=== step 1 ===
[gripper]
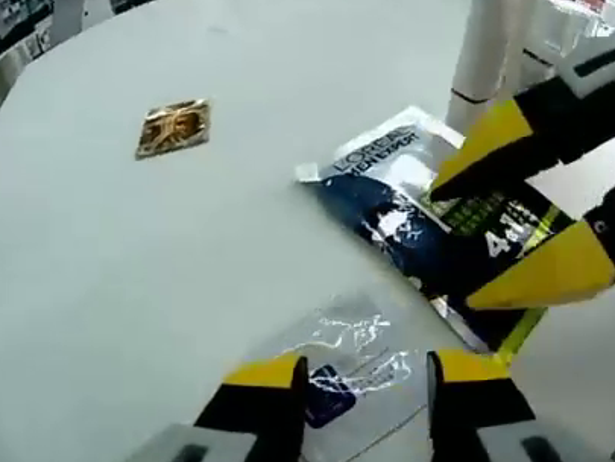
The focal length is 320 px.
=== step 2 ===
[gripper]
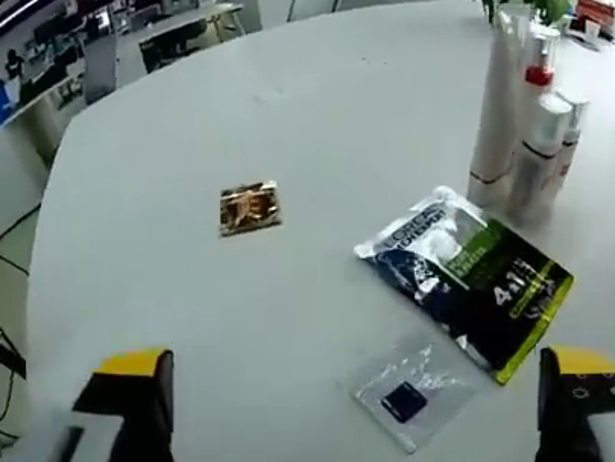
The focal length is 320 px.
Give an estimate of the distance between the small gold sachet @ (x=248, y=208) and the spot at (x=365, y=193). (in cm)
Approximately 12.0 centimetres.
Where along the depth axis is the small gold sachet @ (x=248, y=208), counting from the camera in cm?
Approximately 32.7 centimetres.
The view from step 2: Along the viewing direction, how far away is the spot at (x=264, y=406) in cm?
Approximately 19.4 centimetres.
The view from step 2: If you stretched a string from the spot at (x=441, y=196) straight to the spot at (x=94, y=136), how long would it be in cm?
Approximately 70.1 centimetres.
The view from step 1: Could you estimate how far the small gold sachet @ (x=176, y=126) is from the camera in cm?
Approximately 24.0 centimetres.
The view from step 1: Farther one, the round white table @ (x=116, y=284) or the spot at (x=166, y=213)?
The spot at (x=166, y=213).
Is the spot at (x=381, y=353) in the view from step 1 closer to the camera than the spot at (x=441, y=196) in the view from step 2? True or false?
True.
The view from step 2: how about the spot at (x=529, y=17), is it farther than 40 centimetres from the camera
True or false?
False.
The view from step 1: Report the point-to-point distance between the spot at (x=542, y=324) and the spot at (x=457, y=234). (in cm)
Approximately 6.9 centimetres.
